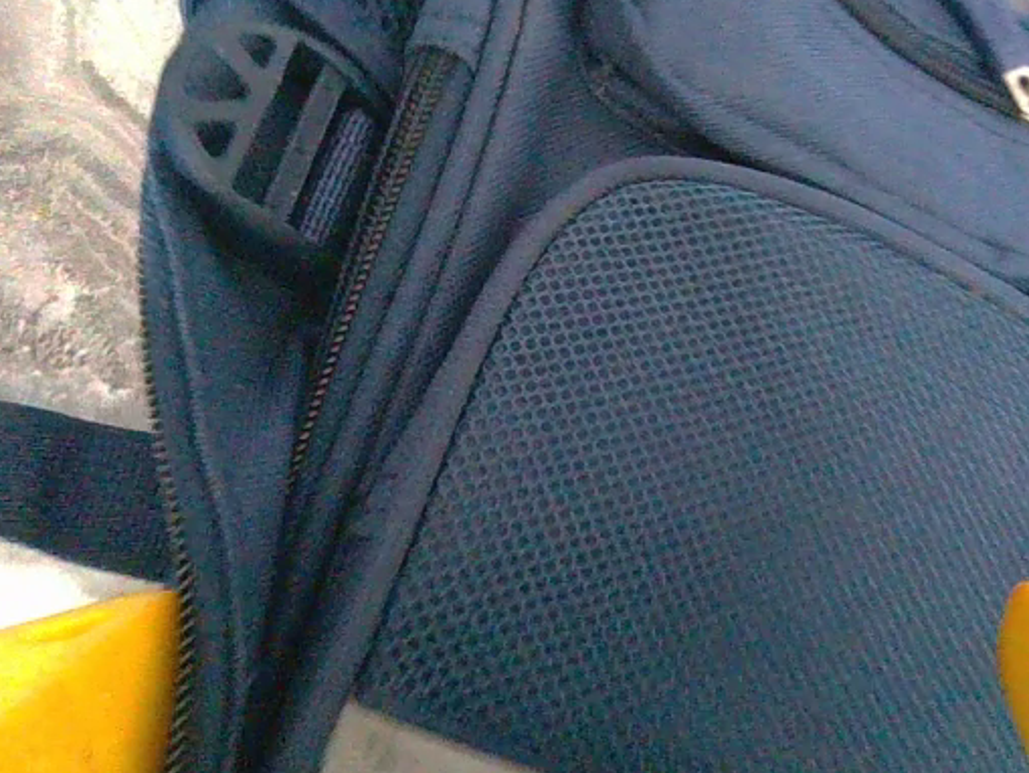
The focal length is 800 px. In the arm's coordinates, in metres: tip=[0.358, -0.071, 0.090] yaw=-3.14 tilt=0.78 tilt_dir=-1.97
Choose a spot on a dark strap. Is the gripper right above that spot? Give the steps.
Dark strap: at (57, 484)
Where the gripper would land: (562, 624)
Error right in the picture ≈ -0.071 m
Error up in the picture ≈ 0.019 m
Picture right, in the arm's axes = (cos(yaw), sin(yaw)) = (cos(-3.14), sin(-3.14)) = (-1.000, -0.002)
Picture up, in the arm's axes = (-sin(yaw), cos(yaw)) = (0.002, -1.000)
Move = error right × picture right + error up × picture up = -0.071 × (-1.000, -0.002) + 0.019 × (0.002, -1.000) = (0.071, -0.019) m
New position = tip + move = (0.358, -0.071) + (0.071, -0.019) = (0.429, -0.090) m
Length of the move = √(0.071² + (-0.019)²) = 0.073 m
Lined up (within 0.02 m)? 0.073 ≥ 0.02, so no
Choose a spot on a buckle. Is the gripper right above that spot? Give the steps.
Buckle: at (263, 120)
Where the gripper would land: (562, 624)
Error right in the picture ≈ -0.043 m
Error up in the picture ≈ 0.067 m
Picture right, in the arm's axes = (cos(yaw), sin(yaw)) = (cos(-3.14), sin(-3.14)) = (-1.000, -0.002)
Picture up, in the arm's axes = (-sin(yaw), cos(yaw)) = (0.002, -1.000)
Move = error right × picture right + error up × picture up = -0.043 × (-1.000, -0.002) + 0.067 × (0.002, -1.000) = (0.043, -0.067) m
New position = tip + move = (0.358, -0.071) + (0.043, -0.067) = (0.401, -0.138) m
Length of the move = √(0.043² + (-0.067)²) = 0.080 m
Lined up (within 0.02 m)? 0.080 ≥ 0.02, so no
